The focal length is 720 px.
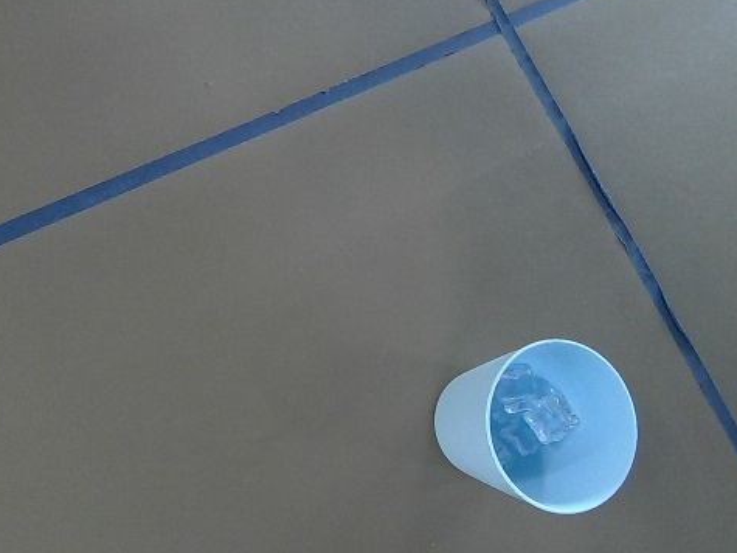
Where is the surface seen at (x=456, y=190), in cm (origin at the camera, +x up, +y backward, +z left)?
(5.1, -43.0, -5.2)

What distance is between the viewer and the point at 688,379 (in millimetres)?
456

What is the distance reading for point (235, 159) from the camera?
0.390m

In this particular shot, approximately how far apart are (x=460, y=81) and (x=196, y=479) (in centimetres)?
27.6

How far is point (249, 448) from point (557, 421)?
0.157 metres

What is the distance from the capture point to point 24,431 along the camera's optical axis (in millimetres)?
333

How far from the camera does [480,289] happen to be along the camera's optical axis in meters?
0.423

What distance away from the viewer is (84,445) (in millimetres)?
341

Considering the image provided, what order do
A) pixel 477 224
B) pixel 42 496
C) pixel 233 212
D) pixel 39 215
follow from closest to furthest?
pixel 42 496 → pixel 39 215 → pixel 233 212 → pixel 477 224

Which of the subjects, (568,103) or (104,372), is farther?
(568,103)

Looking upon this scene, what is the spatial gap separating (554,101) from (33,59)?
0.309 metres

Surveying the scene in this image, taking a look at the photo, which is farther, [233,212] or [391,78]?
[391,78]

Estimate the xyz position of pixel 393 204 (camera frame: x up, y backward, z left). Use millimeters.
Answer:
(42, -415, -14)

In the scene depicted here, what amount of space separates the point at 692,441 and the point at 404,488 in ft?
0.614

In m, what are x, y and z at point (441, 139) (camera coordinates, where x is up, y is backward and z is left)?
(0.082, -0.433, -0.043)

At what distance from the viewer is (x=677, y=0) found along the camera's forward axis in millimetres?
513

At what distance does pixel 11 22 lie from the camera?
0.365 m

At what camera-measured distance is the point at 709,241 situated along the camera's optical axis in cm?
48.1

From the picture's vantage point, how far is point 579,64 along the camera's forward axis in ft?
1.561

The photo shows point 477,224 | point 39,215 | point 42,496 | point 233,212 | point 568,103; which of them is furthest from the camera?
point 568,103

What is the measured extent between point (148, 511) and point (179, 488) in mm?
18

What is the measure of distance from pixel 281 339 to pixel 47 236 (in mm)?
129

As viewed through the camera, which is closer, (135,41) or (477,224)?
(135,41)
